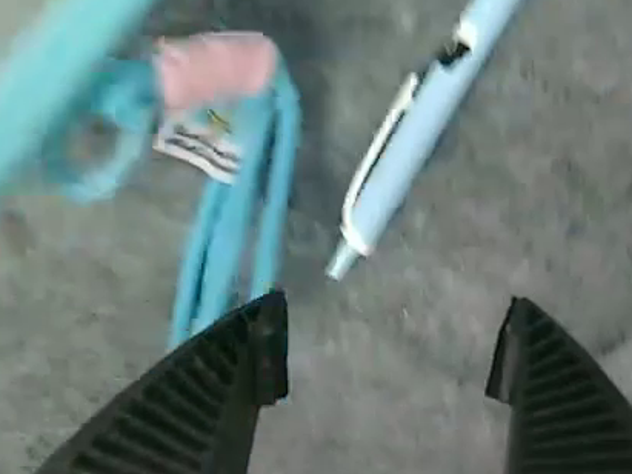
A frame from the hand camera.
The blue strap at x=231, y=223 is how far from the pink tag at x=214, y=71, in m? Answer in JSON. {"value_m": 0.050}
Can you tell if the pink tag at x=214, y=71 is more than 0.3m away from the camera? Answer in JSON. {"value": false}
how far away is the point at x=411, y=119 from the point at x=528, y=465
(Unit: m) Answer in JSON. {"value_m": 0.114}
